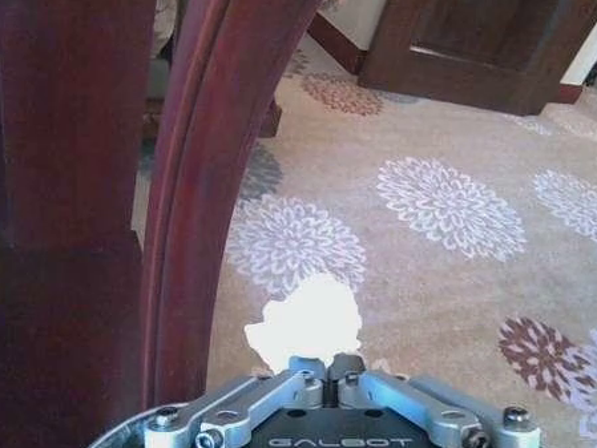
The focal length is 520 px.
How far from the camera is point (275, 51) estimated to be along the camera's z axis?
1.129 ft

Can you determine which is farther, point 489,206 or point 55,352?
point 489,206

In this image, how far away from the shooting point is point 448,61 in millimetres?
1937

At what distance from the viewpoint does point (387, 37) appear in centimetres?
183.7

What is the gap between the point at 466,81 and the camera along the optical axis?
2008 millimetres

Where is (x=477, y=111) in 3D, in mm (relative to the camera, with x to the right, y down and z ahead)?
(707, -445, 2063)

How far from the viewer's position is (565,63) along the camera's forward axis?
82.93 inches

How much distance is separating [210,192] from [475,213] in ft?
3.731

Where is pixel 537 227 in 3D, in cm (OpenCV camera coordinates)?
(67.5, 1.1, 146.5)

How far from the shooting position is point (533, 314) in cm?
115.2

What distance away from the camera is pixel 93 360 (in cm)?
69.0

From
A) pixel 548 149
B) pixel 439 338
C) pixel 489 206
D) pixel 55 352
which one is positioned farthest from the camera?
pixel 548 149

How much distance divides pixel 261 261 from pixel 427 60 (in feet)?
4.037

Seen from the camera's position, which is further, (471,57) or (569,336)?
(471,57)

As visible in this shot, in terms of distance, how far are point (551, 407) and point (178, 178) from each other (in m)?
0.863

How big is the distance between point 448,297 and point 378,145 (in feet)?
2.016

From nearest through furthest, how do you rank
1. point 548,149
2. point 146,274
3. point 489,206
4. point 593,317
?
point 146,274, point 593,317, point 489,206, point 548,149

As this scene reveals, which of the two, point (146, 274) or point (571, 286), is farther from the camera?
point (571, 286)

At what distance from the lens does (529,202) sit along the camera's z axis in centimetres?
157.2

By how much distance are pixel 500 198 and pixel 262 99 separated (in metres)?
1.311

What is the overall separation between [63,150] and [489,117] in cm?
172.9

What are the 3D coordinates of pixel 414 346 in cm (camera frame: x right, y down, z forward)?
(21.9, 23.2, 97.7)

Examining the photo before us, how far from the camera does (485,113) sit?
206.0cm
